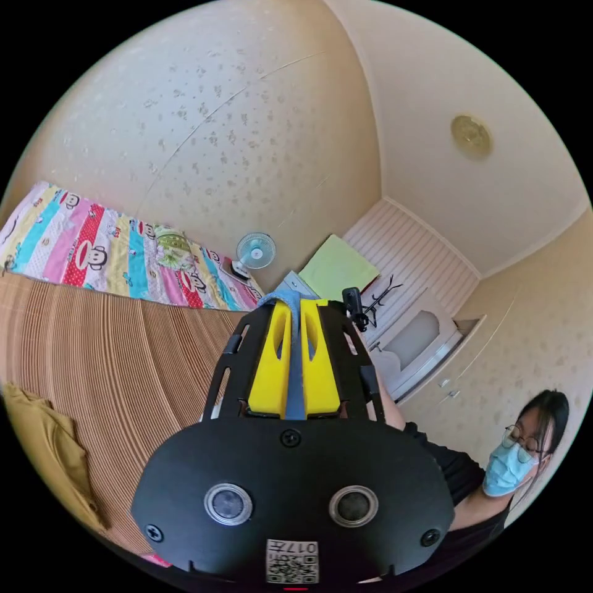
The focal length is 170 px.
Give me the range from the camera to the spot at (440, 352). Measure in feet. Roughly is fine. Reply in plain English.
7 ft, roughly.
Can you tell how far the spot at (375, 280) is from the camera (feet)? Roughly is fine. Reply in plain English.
The spot at (375, 280) sits about 8 ft away.
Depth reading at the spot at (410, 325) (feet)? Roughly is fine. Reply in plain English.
The camera is 8 ft from the spot at (410, 325).
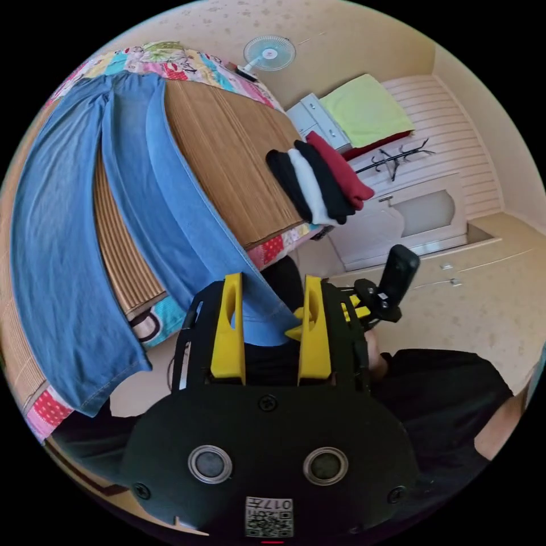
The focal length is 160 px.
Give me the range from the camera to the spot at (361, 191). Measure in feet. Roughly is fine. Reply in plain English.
2 ft, roughly.
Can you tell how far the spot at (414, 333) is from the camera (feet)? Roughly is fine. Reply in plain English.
The spot at (414, 333) sits about 2 ft away.
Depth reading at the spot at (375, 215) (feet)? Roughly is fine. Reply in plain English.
The camera is 6 ft from the spot at (375, 215).
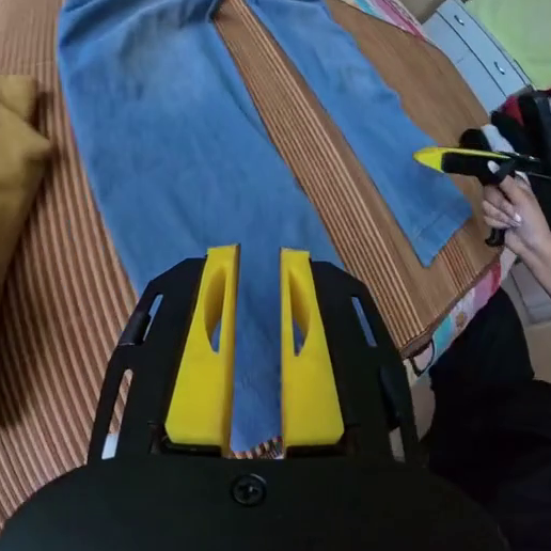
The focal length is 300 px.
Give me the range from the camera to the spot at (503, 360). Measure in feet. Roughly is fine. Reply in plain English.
2 ft, roughly.
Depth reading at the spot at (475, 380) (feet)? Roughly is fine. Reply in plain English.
The camera is 2 ft from the spot at (475, 380).
